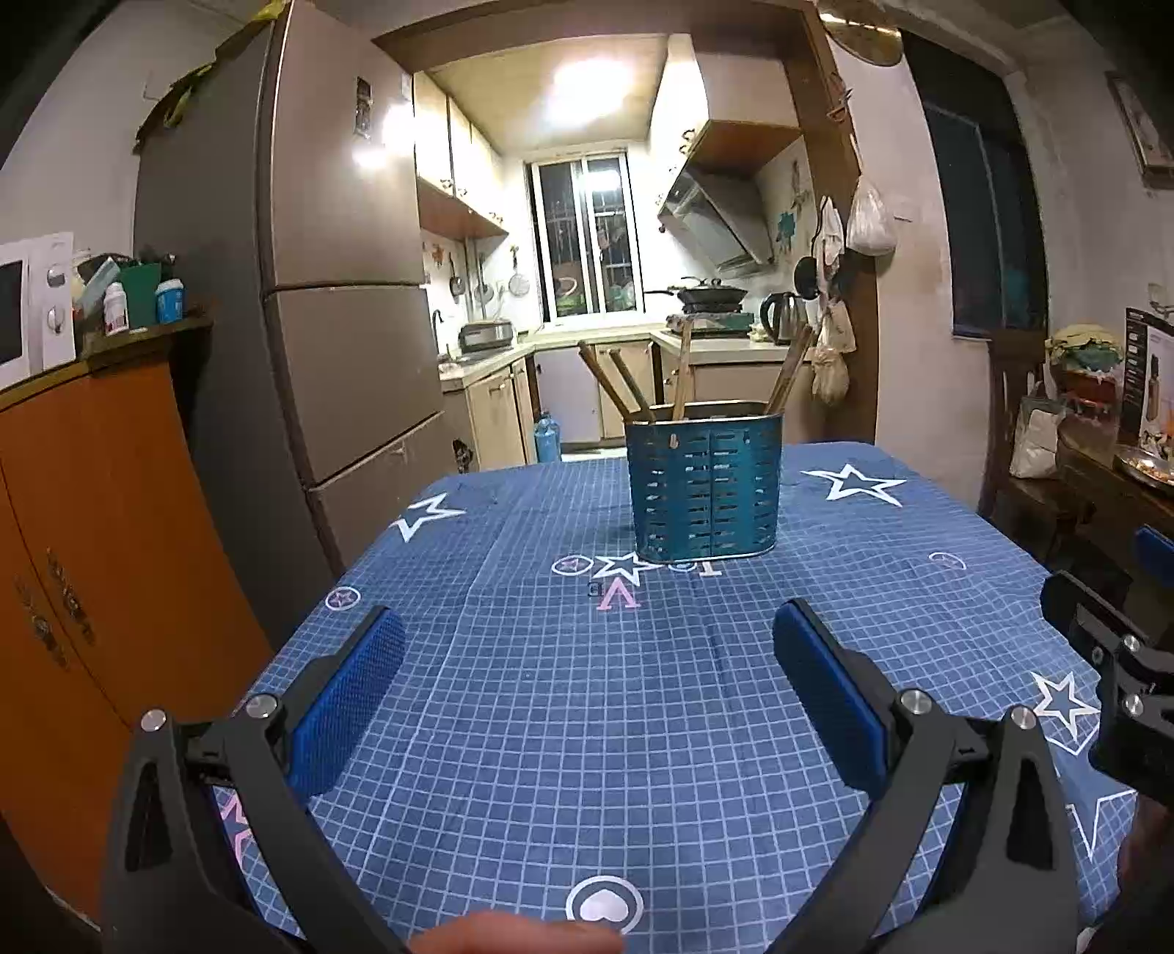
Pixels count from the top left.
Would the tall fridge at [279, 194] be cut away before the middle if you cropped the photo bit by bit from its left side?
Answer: Yes
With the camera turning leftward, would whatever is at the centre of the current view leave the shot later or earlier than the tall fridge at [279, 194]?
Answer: Earlier
